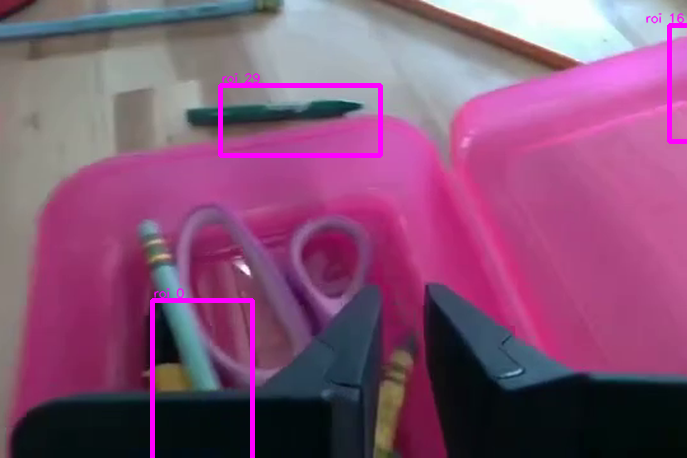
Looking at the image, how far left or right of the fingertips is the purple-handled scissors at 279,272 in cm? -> left: 4.1
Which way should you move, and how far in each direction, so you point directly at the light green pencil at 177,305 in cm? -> left: 7.0; down: 1.4
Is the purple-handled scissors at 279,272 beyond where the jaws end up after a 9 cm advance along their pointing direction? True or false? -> false
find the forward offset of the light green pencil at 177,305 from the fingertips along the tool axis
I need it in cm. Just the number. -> 2.1
